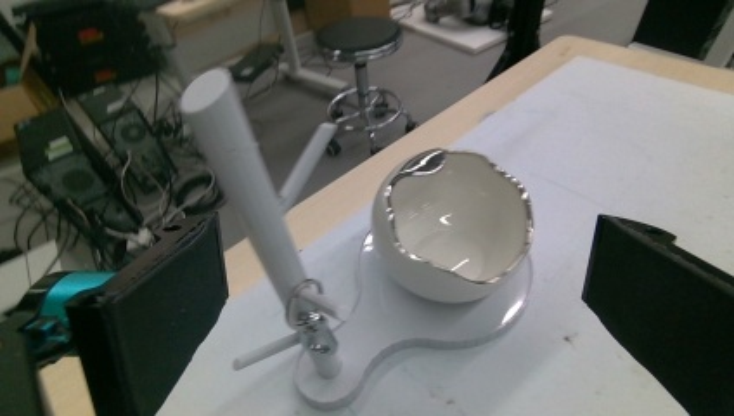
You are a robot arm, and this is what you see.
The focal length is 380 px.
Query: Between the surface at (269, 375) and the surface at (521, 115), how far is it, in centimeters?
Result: About 48.7 centimeters, straight-line.
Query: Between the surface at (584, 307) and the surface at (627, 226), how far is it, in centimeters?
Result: About 29.9 centimeters, straight-line.
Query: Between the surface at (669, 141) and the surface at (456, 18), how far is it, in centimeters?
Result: About 221.6 centimeters, straight-line.
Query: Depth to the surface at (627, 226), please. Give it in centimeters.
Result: I'd estimate 8.2 centimeters.
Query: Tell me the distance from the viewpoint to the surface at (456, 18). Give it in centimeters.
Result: 239.4 centimeters or so.
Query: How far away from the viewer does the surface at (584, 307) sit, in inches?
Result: Maybe 13.1 inches.
